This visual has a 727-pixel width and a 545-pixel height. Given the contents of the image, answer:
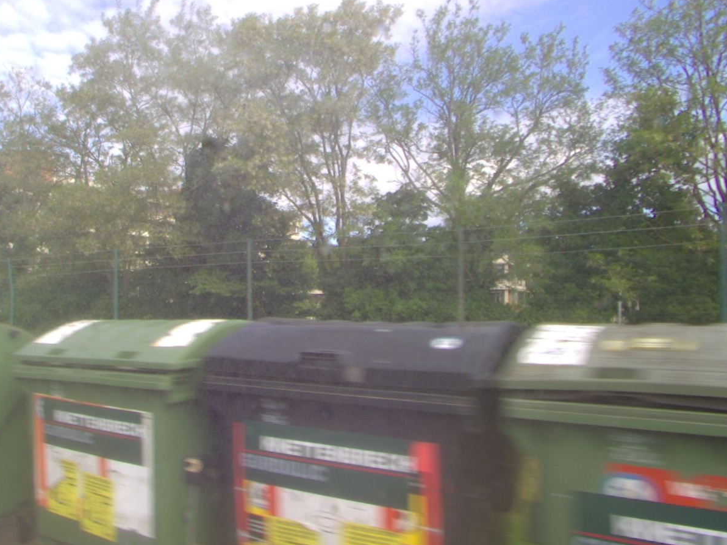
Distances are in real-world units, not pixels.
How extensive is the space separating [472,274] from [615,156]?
5.88 m

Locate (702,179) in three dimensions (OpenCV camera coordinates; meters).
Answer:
(8.81, -2.32, 17.39)

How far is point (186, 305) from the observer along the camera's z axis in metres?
25.4

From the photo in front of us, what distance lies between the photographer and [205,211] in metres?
23.5

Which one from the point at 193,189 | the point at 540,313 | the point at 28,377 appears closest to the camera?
the point at 28,377

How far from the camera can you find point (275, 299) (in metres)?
23.9

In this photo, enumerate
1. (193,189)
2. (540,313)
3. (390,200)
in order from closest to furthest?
(540,313)
(193,189)
(390,200)

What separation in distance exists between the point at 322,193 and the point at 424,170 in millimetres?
3562

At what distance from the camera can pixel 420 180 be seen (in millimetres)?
20802

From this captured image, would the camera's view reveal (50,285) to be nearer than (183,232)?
No

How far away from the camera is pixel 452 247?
22.3 m

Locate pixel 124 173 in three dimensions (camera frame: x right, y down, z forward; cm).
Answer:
(-816, -329, 1967)

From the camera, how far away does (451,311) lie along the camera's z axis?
1915 centimetres

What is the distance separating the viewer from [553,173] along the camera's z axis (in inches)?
764

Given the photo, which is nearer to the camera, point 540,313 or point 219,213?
point 540,313

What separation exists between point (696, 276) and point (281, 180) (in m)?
12.3

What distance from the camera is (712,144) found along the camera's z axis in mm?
15866

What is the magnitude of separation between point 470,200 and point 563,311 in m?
5.86

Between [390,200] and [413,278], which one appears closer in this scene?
[413,278]

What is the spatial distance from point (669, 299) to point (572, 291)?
3.16m

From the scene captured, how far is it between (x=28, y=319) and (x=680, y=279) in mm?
26777

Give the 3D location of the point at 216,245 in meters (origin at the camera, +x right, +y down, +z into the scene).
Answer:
(-5.99, -1.06, 23.86)

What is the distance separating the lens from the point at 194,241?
23209mm
